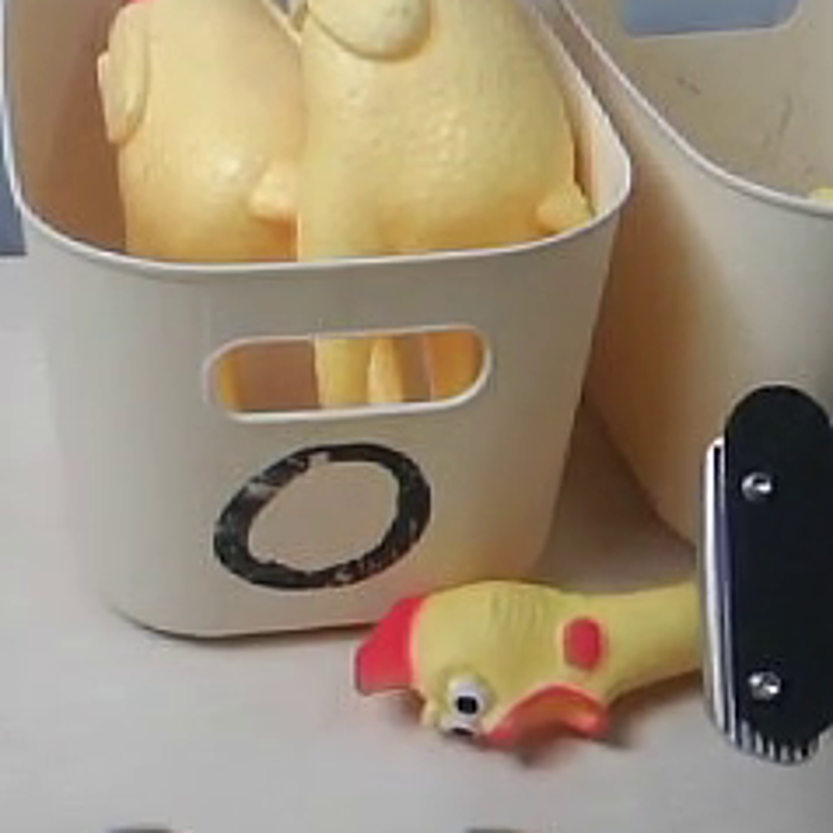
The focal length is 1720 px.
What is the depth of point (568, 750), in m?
0.51
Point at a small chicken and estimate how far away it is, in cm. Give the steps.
Position in the image: (505, 659)
Opposite edges: (528, 582), (528, 740)
Size in the image = 740 − 582 = 158 px
Actual size ≈ 4.6 cm
Distance from the camera = focal length × actual size / size in the image = 1720 × 4.6 / 158 = 50.1 cm
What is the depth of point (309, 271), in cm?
44.4
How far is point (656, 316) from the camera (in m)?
0.55
